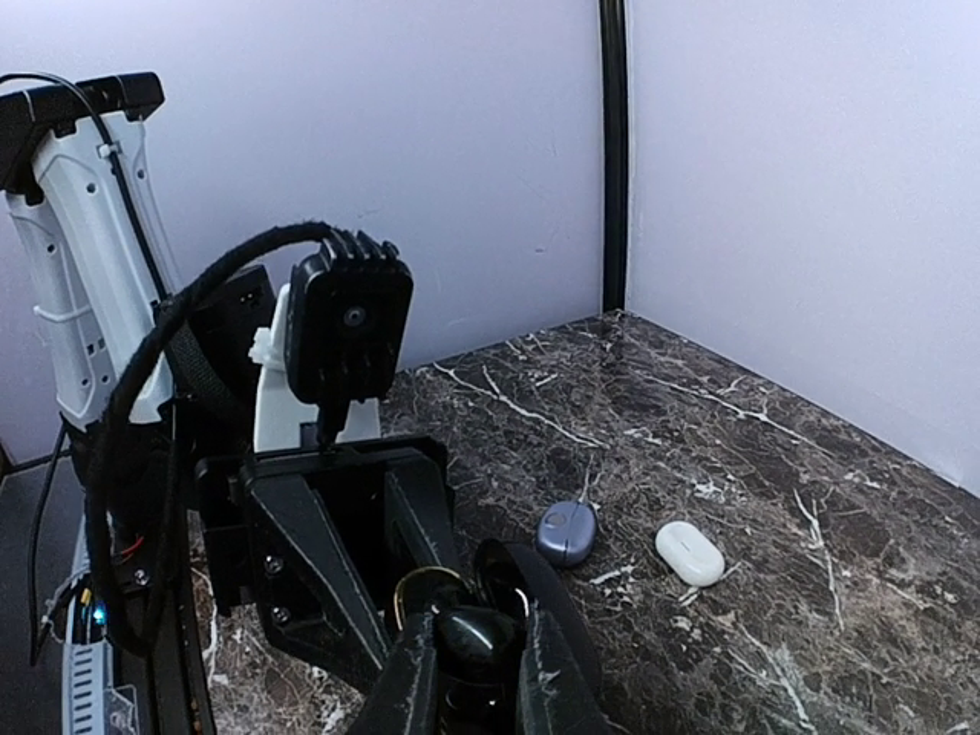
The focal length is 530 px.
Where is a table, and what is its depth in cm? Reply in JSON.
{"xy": [735, 460], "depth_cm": 49.5}
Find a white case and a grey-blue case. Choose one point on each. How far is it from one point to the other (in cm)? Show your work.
White case: pixel (689, 553), depth: about 36.8 cm
Grey-blue case: pixel (568, 533), depth: about 39.7 cm
Gap across the image: about 9.3 cm
Depth gap = 39.7 - 36.8 = 2.9 cm
Straight-line distance = sqrt(gap across the image^2 + depth gap^2) = sqrt(9.3^2 + 2.9^2) = 9.7 cm
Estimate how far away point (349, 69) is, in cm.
57.2
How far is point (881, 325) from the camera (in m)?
0.49
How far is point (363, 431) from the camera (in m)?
0.21
